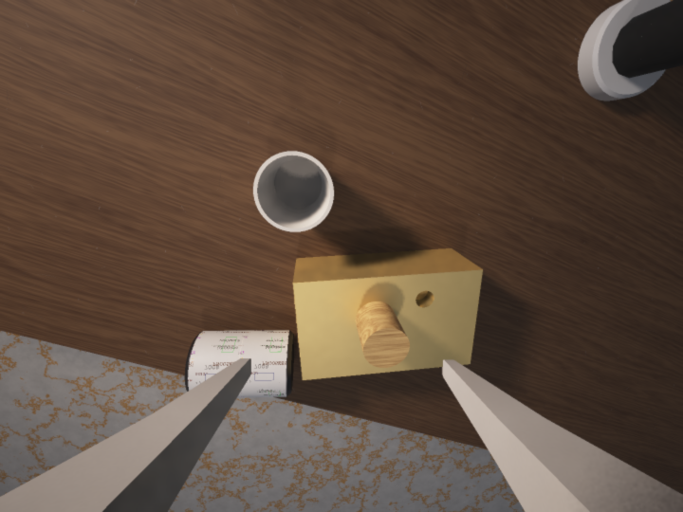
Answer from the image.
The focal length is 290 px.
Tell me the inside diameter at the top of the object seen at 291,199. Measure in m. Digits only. 0.060
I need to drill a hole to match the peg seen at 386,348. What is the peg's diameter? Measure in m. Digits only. 0.042
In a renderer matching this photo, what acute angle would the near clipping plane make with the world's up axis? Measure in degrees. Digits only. 70
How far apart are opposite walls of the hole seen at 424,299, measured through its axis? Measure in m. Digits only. 0.019
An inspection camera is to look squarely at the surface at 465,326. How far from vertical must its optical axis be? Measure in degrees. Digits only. 0
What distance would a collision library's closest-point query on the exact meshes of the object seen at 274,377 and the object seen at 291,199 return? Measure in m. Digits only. 0.137
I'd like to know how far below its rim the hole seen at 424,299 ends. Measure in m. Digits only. 0.017
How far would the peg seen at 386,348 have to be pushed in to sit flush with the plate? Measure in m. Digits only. 0.048
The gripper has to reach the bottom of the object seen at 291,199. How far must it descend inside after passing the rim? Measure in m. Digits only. 0.078
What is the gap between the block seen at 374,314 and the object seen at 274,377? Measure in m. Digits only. 0.010
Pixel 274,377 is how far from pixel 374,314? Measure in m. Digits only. 0.133
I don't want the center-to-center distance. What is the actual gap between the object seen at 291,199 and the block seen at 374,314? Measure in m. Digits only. 0.052
